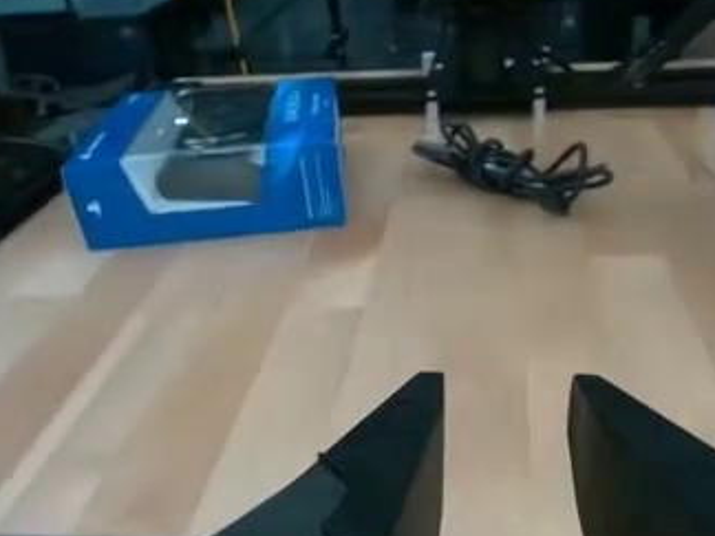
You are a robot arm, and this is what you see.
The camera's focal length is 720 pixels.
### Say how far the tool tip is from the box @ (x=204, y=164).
17.2 inches.

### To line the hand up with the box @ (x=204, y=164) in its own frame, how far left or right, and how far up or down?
7.0 inches to the left, 1.4 inches down.

